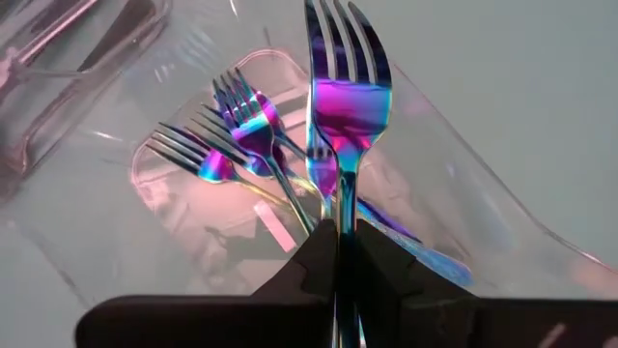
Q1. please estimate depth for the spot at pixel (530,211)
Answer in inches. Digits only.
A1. 8.5

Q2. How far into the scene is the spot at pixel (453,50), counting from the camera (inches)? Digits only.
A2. 8.9

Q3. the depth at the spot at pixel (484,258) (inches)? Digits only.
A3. 8.5

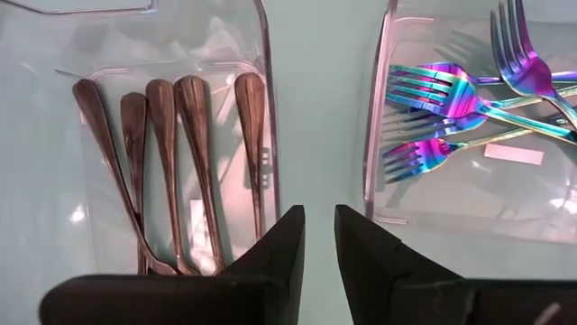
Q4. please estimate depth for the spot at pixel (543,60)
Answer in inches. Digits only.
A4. 7.7

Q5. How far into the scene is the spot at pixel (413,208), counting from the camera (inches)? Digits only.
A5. 8.3

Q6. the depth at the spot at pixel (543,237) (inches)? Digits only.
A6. 8.2

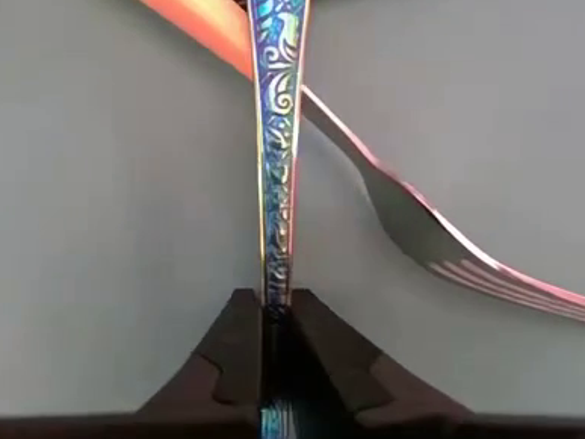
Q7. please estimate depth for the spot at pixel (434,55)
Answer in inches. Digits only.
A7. 4.6

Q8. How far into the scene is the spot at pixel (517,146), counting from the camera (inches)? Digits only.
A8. 4.7

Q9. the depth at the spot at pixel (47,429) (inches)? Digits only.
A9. 1.3

